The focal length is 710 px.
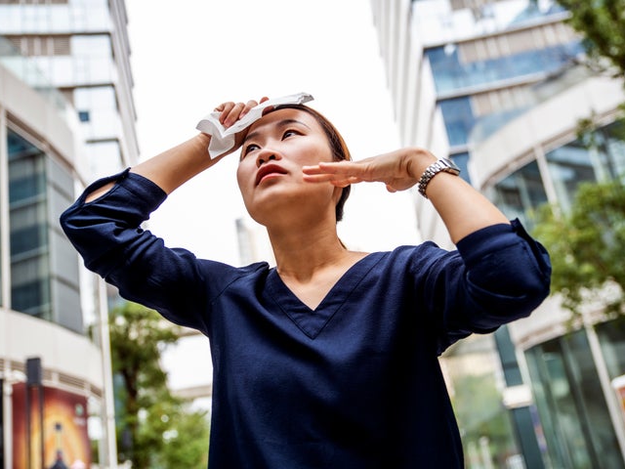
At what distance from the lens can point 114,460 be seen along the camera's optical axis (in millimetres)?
13961

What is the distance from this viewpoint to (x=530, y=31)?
2409 centimetres

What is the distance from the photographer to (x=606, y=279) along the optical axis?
7437 mm

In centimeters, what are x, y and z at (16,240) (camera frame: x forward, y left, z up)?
(1021, 424, -9)

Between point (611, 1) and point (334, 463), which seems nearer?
point (334, 463)

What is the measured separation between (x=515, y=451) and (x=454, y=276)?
18953 mm

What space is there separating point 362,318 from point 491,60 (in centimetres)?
2465

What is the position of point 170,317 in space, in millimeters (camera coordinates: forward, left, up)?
(1279, 255, -148)

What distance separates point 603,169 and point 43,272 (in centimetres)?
916

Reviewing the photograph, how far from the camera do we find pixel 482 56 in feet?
80.2

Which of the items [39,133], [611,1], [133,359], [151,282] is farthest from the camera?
[133,359]

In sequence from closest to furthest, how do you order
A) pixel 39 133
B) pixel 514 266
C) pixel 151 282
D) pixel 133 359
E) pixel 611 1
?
1. pixel 514 266
2. pixel 151 282
3. pixel 611 1
4. pixel 39 133
5. pixel 133 359

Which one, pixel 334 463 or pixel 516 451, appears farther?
pixel 516 451

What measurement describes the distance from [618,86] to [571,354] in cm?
481

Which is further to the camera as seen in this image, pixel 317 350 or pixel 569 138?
pixel 569 138

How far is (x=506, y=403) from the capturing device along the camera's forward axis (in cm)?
1781

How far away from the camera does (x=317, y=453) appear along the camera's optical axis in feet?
3.19

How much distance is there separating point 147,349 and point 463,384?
8.69m

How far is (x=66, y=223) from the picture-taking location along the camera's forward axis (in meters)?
1.18

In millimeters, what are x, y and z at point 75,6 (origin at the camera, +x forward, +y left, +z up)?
(24632, 8182, 7881)

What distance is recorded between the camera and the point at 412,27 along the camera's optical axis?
24921mm

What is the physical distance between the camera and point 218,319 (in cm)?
118

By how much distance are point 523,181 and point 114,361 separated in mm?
9563
